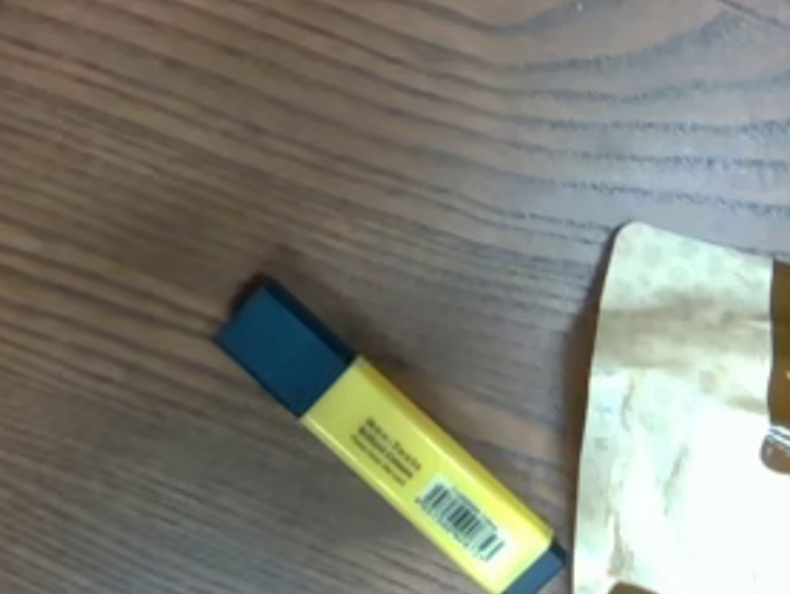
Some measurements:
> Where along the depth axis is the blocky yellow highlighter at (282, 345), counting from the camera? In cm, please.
Approx. 25.1 centimeters
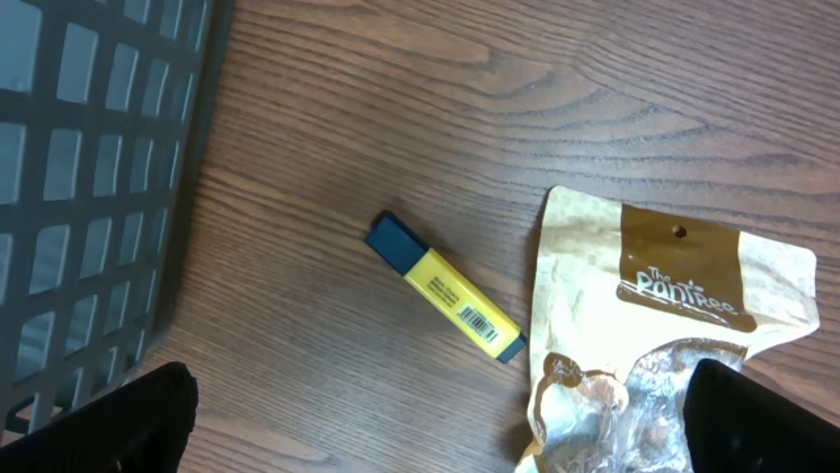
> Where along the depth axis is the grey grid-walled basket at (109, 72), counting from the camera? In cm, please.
Approx. 15.8 centimeters
